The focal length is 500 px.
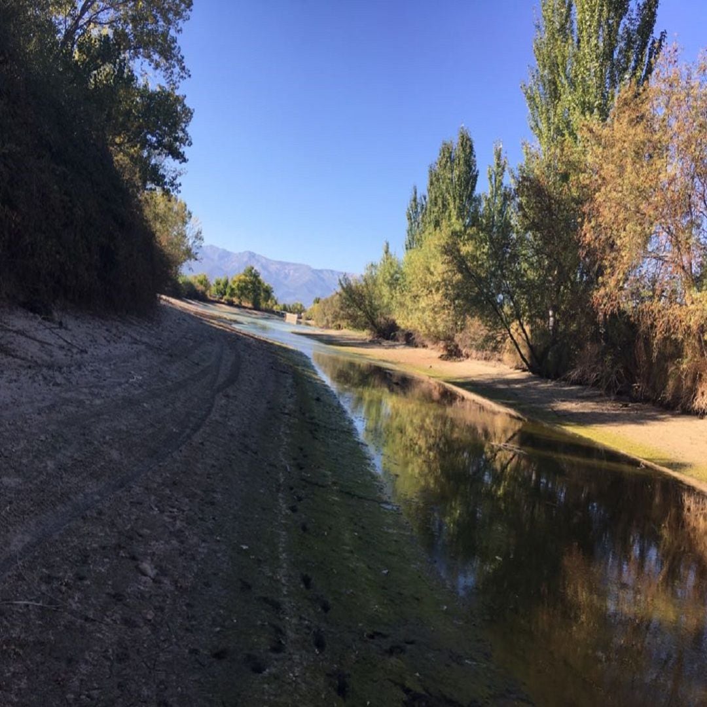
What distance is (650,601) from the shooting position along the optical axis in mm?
6844

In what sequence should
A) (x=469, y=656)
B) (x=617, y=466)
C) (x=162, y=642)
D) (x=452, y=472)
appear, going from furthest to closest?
(x=617, y=466) → (x=452, y=472) → (x=469, y=656) → (x=162, y=642)

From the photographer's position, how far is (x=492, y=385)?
3219cm

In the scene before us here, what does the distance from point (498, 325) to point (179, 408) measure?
28.3 m

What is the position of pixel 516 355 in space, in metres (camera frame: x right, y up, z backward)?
(12.13, -0.17, -36.94)

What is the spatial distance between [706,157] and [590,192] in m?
6.58

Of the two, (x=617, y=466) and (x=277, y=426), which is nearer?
(x=277, y=426)

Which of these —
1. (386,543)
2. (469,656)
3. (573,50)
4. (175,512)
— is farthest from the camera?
(573,50)

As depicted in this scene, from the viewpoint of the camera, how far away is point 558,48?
31.1 m

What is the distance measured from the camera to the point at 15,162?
451 inches

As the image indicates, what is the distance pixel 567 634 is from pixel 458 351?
4162 centimetres

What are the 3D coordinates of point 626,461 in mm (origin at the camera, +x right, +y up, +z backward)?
(8582, -3410, -15656)

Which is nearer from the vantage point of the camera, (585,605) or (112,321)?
(585,605)

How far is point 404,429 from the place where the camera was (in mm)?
16641

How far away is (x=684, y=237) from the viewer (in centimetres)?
1884

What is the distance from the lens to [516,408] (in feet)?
82.1

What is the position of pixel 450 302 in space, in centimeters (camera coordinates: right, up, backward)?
(726, 379, -3716)

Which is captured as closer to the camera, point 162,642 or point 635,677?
point 162,642

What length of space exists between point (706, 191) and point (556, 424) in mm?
10536

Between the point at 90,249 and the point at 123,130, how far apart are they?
12.3 m

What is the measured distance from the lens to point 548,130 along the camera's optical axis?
31766 millimetres

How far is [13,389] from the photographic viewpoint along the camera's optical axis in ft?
25.3

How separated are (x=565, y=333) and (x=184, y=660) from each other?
30047 mm
